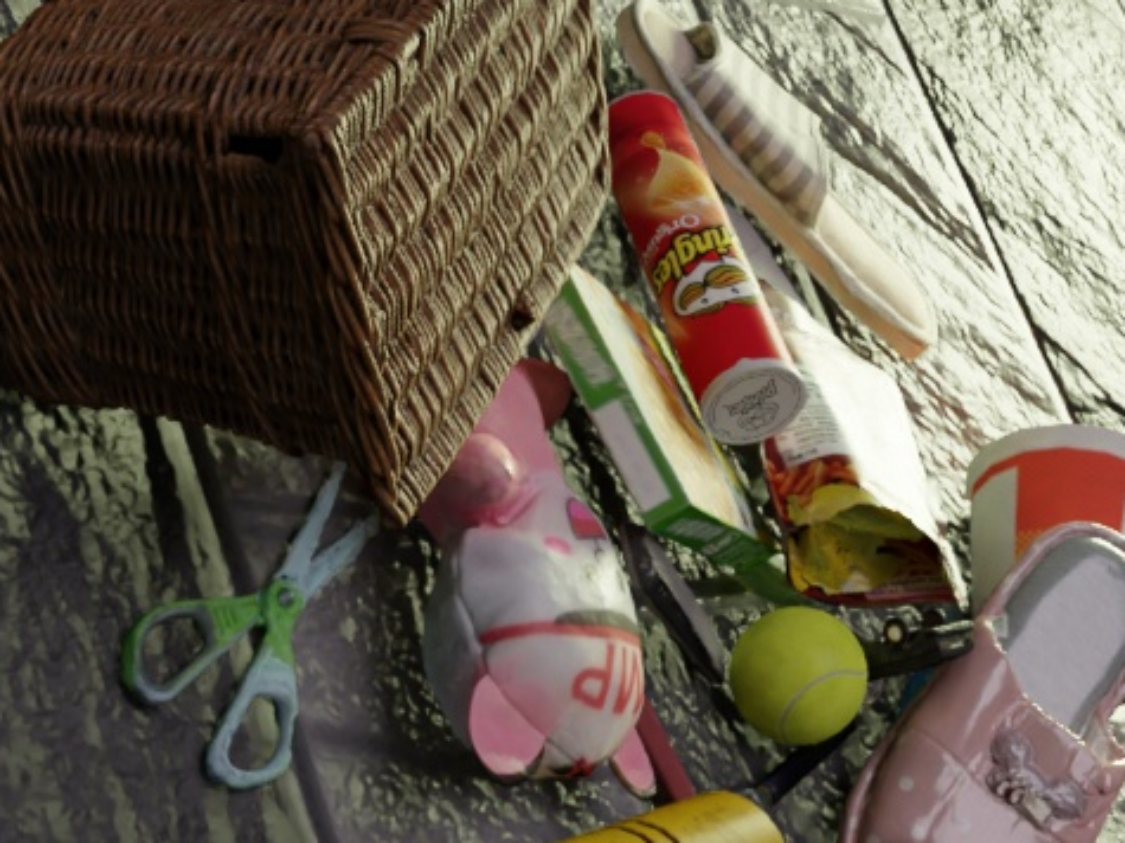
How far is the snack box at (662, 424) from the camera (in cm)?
100.6
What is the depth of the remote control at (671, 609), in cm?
97.9
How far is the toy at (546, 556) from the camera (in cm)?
90.4
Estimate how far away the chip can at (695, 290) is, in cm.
109.2
